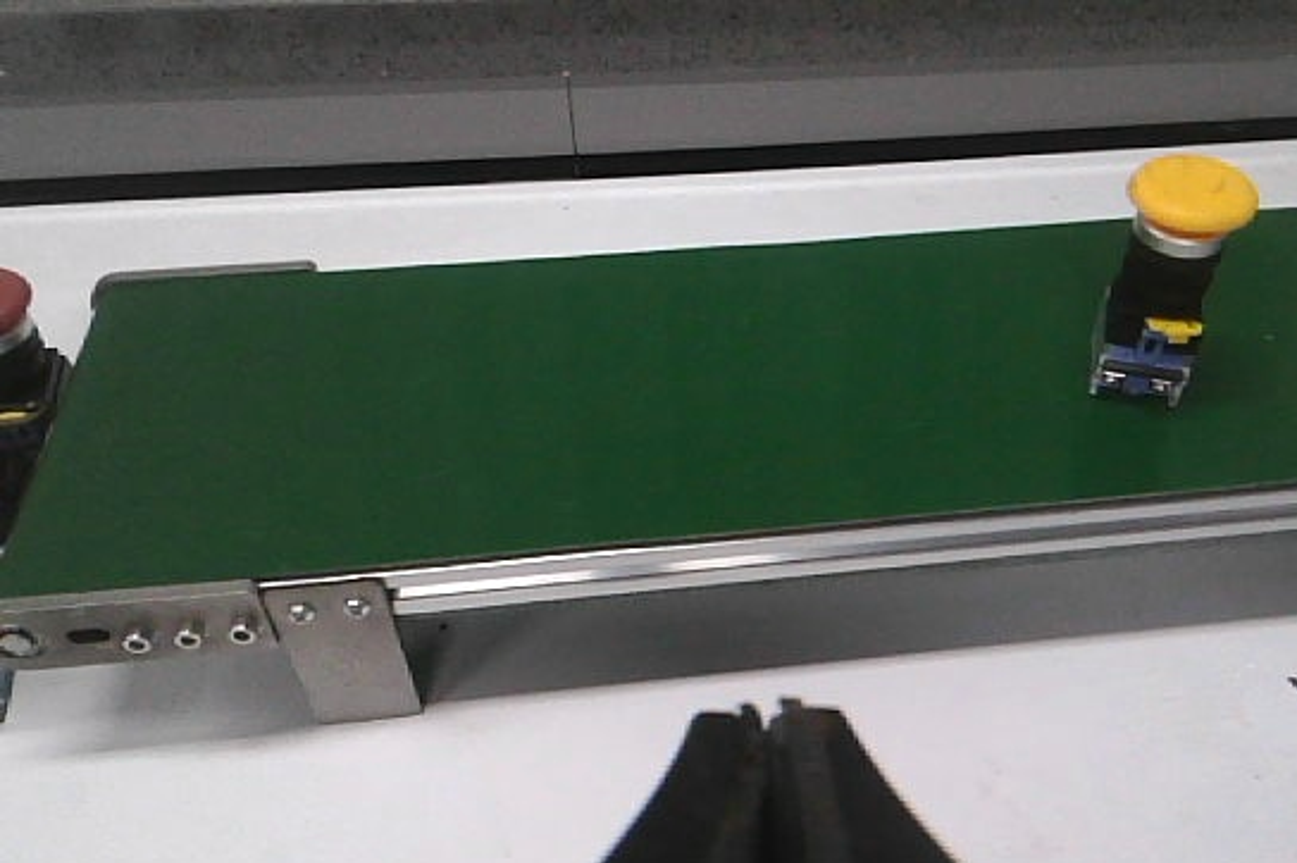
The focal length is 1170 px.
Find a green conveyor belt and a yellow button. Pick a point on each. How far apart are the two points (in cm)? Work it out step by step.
Green conveyor belt: pixel (263, 427), depth ≈ 37.7 cm
Yellow button: pixel (1195, 196), depth ≈ 35.5 cm
Difference across the image ≈ 29.9 cm
Depth difference = 37.7 - 35.5 = 2.2 cm
Distance = √(difference across the image² + depth difference²) = √(29.9² + 2.2²) = 30.0 cm
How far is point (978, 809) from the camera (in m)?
0.368
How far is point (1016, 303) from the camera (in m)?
0.429
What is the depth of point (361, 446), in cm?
37.2
